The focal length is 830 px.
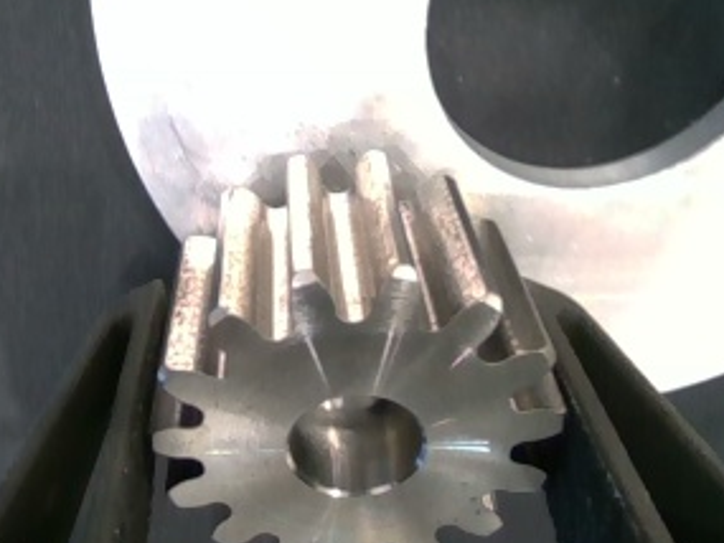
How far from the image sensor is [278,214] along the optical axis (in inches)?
4.47

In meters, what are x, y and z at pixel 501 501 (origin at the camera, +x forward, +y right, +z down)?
(0.174, 0.029, 0.048)

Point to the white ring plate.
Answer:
[275, 16]

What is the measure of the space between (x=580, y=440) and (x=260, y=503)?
0.040m

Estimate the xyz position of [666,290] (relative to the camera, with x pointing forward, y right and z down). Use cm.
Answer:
(13.9, 4.8, 0.3)

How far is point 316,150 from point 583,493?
60 mm

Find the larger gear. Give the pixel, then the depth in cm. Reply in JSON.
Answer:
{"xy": [354, 407], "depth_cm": 10.5}

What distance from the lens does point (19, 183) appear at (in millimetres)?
127

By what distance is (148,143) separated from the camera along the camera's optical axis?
118mm

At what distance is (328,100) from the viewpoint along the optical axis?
11.8 centimetres

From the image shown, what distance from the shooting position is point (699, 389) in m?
0.160

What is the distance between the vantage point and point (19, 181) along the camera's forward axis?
0.127 meters

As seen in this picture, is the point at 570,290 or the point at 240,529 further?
the point at 570,290

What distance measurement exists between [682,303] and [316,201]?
6.9cm

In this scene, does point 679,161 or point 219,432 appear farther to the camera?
point 679,161

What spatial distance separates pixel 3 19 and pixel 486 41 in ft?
0.222

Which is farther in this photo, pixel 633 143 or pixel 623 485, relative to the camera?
pixel 633 143

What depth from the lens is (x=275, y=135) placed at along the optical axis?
0.393ft

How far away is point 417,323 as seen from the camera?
9.2 cm
